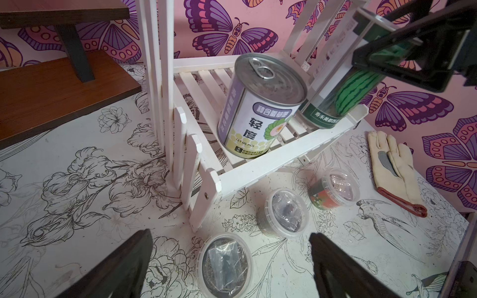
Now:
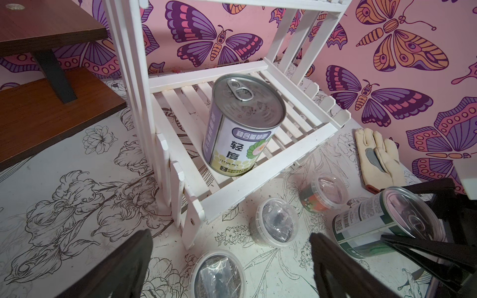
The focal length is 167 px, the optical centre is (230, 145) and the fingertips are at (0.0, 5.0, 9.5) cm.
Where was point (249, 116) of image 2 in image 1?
[271, 92]
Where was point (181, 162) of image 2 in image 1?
[199, 135]
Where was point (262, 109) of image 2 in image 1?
[283, 88]
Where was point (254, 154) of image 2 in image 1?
[271, 135]
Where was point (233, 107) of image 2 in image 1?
[255, 83]
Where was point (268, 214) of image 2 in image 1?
[278, 204]
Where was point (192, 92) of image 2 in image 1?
[209, 77]
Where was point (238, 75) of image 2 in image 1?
[260, 56]
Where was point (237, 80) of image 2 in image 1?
[259, 59]
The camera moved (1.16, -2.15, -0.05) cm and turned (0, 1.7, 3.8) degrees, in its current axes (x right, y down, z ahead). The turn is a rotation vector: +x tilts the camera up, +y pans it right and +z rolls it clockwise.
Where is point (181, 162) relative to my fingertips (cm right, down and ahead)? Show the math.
Same point in image 1: (199, 135)
Lens distortion: small, but non-square pixels can throw off triangulation
Estimated depth ~ 19.7 cm
Right of the camera ~ -5.8 cm
Down from the camera ~ 1.8 cm
Offset = (right, down, depth) - fingertips = (-5.8, 1.8, 19.7) - (0.0, 5.0, 9.5) = (-5.8, -3.2, 10.2) cm
Between the fingers? no
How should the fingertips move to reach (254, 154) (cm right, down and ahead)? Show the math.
Same point in image 1: (271, 135)
Lens distortion: small
Without the rotation = (271, 135) rotated by (0, -1.7, -3.8) degrees = (265, 133)
Parallax in y = 133 - 154 = -21 px
Pixels from centre = 133 - 145 = -12 px
Depth = (focal length * move down - pixels from centre * move ahead) / parallax = (167 * (-2.15) - (-12) * (-0.05)) / (-21) = (-359.05 - 0.6) / (-21) = -359.65 / (-21) = 17.1 cm
Right of the camera = (x - centre x) * depth / focal length = (254 - 230) * 17.1 / 167 = 2.5 cm
Down from the camera = (y - centre y) * depth / focal length = (154 - 145) * 17.1 / 167 = 0.9 cm
Offset = (right, down, depth) - fingertips = (2.5, 0.9, 17.1) - (0.0, 5.0, 9.5) = (2.5, -4.1, 7.6) cm
Between the fingers? no
